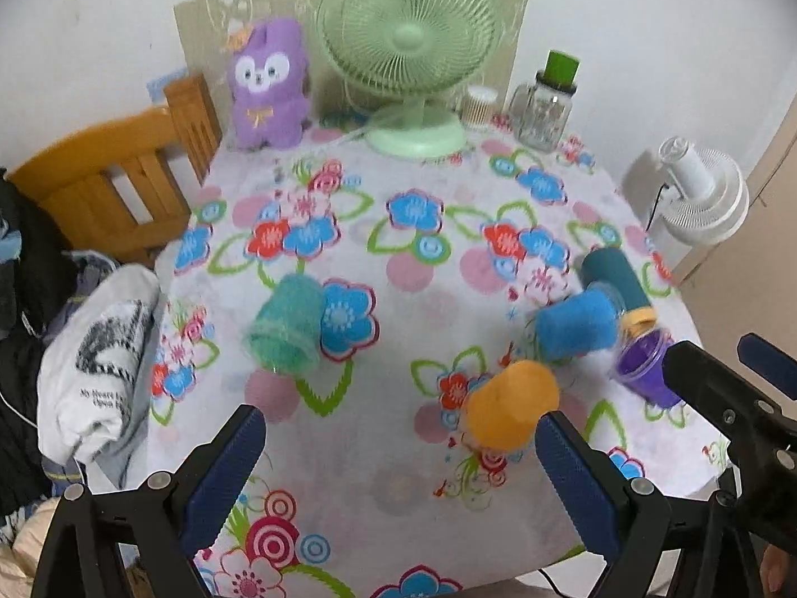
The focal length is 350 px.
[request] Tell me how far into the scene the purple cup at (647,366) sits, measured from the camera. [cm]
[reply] 27.4 cm
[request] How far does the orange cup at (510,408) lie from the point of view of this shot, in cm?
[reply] 23.4 cm
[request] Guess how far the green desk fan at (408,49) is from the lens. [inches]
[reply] 12.1 in
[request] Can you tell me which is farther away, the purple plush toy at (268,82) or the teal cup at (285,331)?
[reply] the purple plush toy
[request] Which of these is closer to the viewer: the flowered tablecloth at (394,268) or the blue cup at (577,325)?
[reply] the blue cup
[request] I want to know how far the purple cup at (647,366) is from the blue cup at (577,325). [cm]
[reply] 8.9 cm
